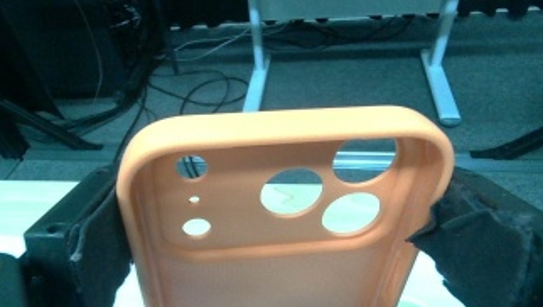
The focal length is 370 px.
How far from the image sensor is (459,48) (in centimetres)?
173.0

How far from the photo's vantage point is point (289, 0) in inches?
58.85

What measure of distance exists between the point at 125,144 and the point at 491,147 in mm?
1330

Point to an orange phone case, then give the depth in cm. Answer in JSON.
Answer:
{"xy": [282, 247], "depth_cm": 9.5}

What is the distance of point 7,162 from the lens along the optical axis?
1395mm

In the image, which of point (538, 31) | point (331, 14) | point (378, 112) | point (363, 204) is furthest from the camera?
point (538, 31)

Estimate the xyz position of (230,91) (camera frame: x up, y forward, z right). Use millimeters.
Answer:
(274, 1637, -187)

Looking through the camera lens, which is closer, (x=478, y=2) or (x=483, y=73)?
(x=483, y=73)

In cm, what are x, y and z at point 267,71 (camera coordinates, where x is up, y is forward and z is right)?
(37.8, 171.3, -2.3)

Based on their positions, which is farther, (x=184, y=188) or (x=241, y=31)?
(x=241, y=31)

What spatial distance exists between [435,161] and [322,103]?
4.811 ft

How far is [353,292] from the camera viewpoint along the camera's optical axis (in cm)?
10.8

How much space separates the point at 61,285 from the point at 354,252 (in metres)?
0.070

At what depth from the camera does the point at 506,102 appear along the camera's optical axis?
144.3cm

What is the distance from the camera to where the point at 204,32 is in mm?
2052

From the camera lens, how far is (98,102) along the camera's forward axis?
162.8 centimetres

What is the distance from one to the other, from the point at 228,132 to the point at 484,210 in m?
0.053

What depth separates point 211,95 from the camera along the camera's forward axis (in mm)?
1627
